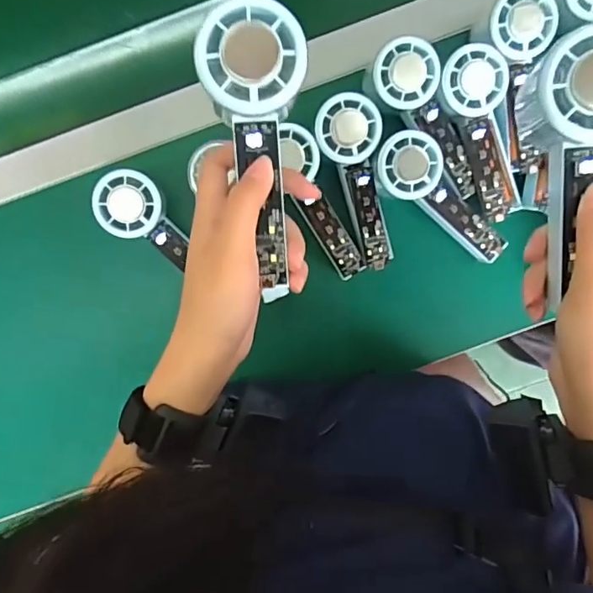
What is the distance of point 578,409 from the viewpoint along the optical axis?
0.30 m

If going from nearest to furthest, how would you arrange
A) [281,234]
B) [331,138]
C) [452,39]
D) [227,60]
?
1. [227,60]
2. [281,234]
3. [331,138]
4. [452,39]

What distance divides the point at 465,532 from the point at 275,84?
28.0 centimetres

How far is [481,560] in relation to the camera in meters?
0.30

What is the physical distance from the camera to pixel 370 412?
0.38m

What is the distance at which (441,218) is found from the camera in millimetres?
495

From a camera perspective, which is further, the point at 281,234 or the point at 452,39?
the point at 452,39

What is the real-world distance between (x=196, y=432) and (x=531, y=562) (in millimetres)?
210

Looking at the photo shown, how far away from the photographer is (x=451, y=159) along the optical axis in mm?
486

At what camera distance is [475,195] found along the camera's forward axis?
1.623 feet

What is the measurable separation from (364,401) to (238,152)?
8.03 inches

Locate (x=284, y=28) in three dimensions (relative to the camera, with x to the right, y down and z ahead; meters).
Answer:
(-0.007, -0.140, 0.280)

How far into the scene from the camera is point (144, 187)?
18.08 inches

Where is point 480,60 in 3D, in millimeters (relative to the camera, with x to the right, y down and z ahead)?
(157, -201, 459)

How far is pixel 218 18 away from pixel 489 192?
310 millimetres

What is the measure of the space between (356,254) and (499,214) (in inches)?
5.42

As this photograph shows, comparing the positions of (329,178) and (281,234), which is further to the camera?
(329,178)

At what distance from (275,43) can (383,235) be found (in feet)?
0.80

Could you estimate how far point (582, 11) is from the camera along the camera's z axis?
45.9 centimetres

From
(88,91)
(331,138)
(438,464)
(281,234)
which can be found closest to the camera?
(281,234)

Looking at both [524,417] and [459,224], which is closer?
[524,417]

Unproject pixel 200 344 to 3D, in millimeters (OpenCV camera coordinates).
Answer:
(-53, 27, 288)

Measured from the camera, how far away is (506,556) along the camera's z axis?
305 millimetres
